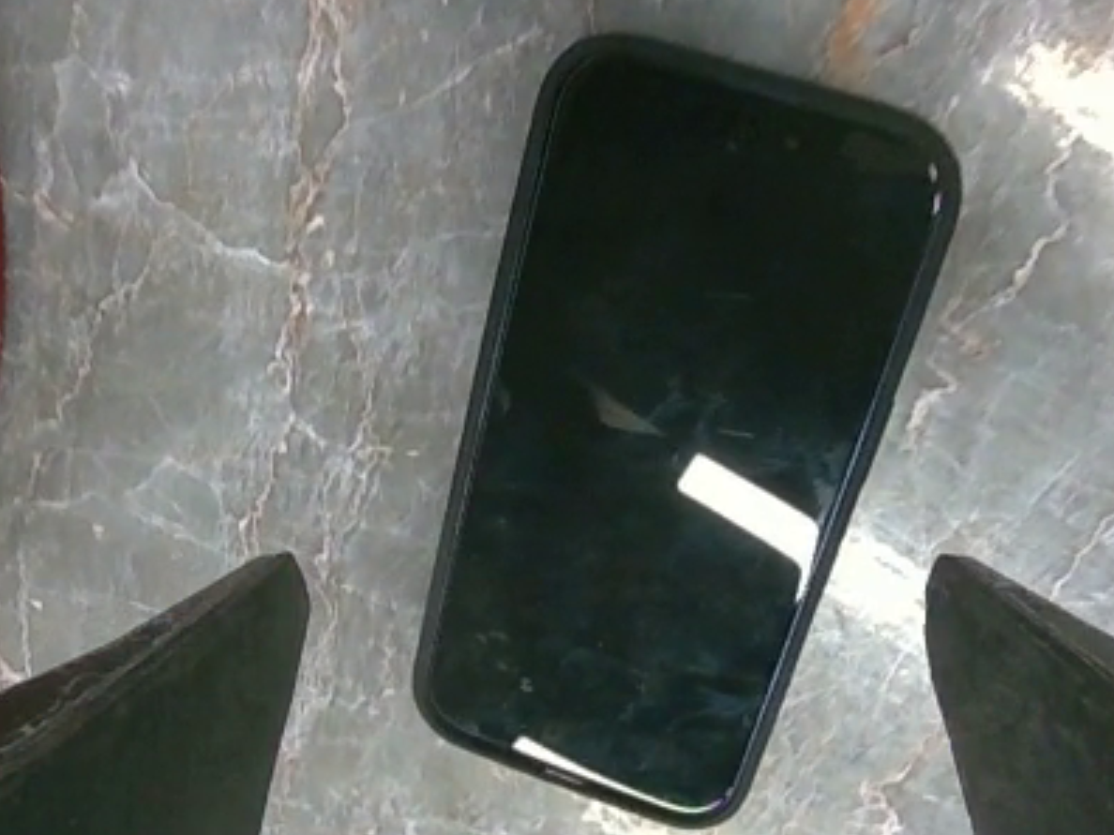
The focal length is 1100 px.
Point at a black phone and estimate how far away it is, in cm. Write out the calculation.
Position in the image: (730, 231)
Edges: (480, 365), (856, 491)
Size in the image = sqrt((856 - 480)**2 + (491 - 365)**2) = 397 px
Physical size ~ 7.5 cm
Depth = focal length * physical size / size in the image = 1100 * 7.5 / 397 = 20.8 cm
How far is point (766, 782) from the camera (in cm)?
23.8
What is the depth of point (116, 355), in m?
0.24
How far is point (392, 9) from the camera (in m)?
0.20
